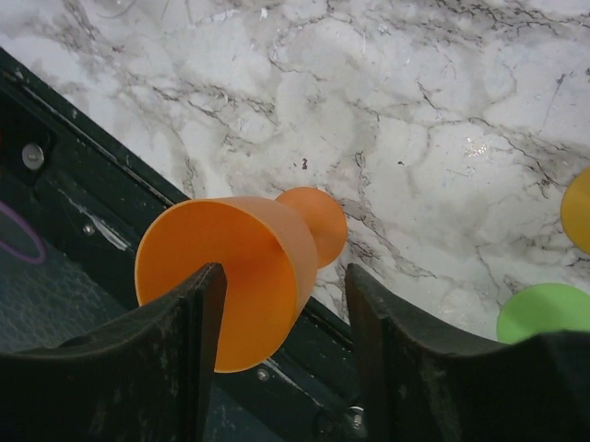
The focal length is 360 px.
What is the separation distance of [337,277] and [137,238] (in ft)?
0.690

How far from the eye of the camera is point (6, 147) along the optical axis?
15.83 inches

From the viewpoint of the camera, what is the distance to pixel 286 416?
1.155ft

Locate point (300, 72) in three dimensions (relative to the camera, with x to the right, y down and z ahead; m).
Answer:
(0.002, -0.127, 0.302)

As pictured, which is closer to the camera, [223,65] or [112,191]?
[223,65]

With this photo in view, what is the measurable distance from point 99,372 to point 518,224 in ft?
0.970

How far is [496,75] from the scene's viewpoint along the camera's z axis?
26.2 cm

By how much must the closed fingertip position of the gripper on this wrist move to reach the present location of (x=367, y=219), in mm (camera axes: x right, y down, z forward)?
(64, -23, 155)

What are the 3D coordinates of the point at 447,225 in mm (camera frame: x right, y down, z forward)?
(119, 1, 286)

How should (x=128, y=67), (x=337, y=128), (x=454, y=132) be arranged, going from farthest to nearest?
(x=128, y=67)
(x=337, y=128)
(x=454, y=132)

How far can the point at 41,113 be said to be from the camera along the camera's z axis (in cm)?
38.5

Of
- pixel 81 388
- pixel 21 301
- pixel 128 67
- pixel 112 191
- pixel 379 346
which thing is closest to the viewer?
pixel 81 388

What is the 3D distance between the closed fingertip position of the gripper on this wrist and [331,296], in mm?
184

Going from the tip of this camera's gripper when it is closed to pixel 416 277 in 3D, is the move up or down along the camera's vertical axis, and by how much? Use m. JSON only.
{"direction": "down", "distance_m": 0.025}

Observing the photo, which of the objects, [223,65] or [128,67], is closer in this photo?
[223,65]

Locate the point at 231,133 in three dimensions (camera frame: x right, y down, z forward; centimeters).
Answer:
(-6.0, -8.2, 32.7)

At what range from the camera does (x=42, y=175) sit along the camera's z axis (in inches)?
15.56

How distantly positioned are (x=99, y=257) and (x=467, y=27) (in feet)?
1.333

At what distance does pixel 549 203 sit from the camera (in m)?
0.264

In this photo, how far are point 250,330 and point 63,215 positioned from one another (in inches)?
12.62

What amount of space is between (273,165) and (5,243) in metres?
0.353

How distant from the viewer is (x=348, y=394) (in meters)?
0.332

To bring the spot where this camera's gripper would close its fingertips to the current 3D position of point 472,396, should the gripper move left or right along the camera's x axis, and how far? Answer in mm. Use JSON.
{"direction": "right", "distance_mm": 26}

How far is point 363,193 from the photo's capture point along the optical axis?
0.989 ft

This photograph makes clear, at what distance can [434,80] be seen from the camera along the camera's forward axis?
0.898ft

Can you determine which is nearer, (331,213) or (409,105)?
(409,105)
